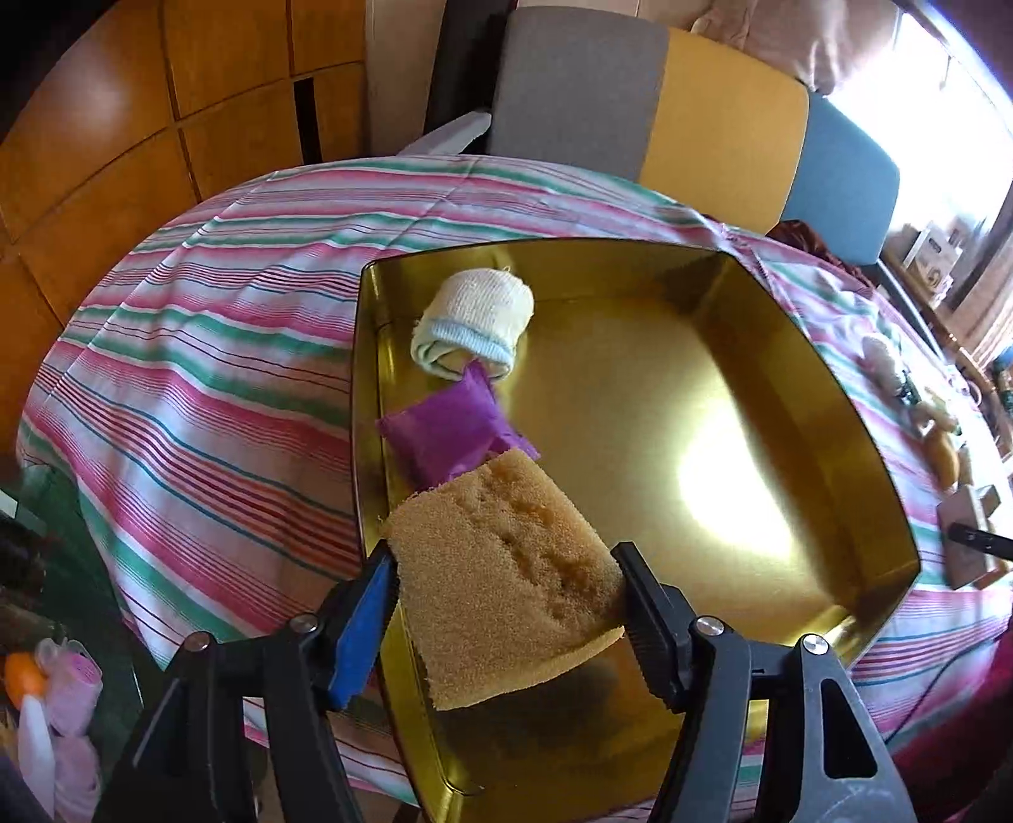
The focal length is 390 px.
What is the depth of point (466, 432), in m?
0.162
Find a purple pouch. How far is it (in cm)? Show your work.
Position in the image: (444, 435)
Edge pixels: (408, 470), (501, 411)
Apparent span = √((501 − 408)² + (470 − 411)²) = 110 px
Real span ≈ 4.9 cm
Depth = focal length × real span ÷ apparent span = 390 × 4.9 ÷ 110 = 17.4 cm
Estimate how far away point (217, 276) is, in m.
0.278
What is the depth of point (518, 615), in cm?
9.6
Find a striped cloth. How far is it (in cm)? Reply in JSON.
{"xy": [188, 398], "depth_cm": 19.9}
